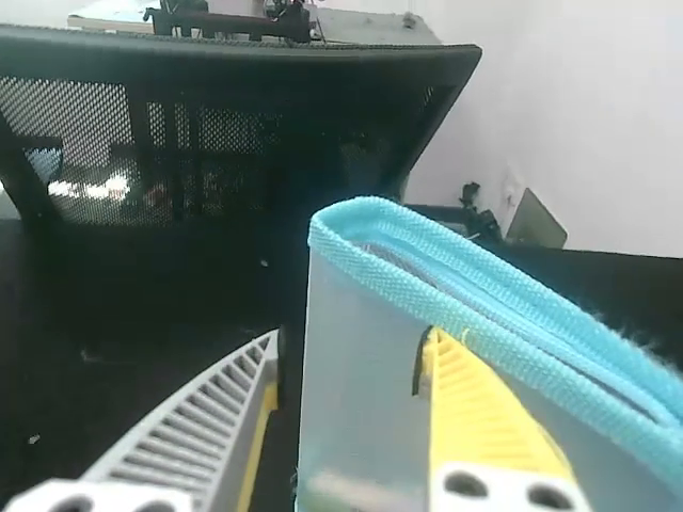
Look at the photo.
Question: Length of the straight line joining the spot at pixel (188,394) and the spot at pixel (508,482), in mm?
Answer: 65 millimeters

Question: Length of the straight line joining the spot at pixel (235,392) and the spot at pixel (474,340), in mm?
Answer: 68 millimeters

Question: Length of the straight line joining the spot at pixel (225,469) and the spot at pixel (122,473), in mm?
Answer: 17 millimeters

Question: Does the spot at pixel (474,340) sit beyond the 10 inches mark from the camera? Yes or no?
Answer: No

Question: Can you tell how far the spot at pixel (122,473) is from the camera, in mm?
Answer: 82 millimeters

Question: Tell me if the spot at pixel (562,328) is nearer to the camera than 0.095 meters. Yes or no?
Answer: No

